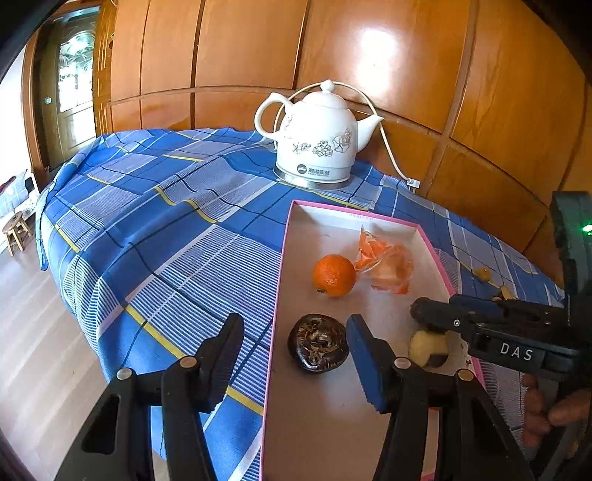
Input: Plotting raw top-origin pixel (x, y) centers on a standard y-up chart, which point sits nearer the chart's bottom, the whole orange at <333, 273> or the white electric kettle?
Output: the white electric kettle
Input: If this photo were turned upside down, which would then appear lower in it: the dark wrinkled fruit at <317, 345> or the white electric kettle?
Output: the white electric kettle
